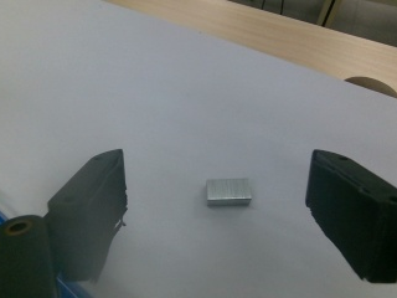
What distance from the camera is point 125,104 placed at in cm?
19.4

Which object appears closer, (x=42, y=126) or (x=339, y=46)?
(x=42, y=126)

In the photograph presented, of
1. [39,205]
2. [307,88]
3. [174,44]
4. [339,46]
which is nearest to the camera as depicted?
[39,205]

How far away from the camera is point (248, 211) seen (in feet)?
0.491

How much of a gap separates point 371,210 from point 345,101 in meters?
0.153

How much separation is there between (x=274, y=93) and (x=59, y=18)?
0.218 m

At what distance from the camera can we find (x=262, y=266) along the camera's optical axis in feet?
0.438

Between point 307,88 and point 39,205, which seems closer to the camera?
point 39,205

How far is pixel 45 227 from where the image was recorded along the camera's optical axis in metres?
0.062

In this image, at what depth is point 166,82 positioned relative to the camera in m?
0.206

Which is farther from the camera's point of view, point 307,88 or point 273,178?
point 307,88

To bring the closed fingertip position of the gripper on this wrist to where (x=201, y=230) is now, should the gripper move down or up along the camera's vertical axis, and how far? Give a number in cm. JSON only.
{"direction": "down", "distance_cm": 3.7}

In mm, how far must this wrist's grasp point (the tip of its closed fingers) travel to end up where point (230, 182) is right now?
42

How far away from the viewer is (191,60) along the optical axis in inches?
8.72

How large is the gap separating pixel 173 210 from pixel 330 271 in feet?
0.277

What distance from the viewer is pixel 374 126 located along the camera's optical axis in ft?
0.605

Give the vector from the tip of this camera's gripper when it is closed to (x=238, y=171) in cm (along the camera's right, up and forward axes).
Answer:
(1.8, -0.7, 5.1)

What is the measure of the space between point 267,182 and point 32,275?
13.1 cm

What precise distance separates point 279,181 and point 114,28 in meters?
0.203

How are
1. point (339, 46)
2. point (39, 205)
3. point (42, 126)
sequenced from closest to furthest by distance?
point (39, 205) < point (42, 126) < point (339, 46)

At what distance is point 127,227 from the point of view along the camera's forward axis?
14.3cm

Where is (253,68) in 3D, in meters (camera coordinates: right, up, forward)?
(0.044, 0.064, 0.216)

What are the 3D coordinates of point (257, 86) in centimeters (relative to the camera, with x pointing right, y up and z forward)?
(4.4, 4.7, 20.4)

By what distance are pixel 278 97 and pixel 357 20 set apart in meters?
1.263

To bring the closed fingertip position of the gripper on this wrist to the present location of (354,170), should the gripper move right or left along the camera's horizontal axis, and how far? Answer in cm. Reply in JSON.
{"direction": "right", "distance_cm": 3.9}

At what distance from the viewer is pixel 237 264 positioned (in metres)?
0.134

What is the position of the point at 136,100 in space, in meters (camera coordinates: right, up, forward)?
(-0.045, 0.036, 0.196)
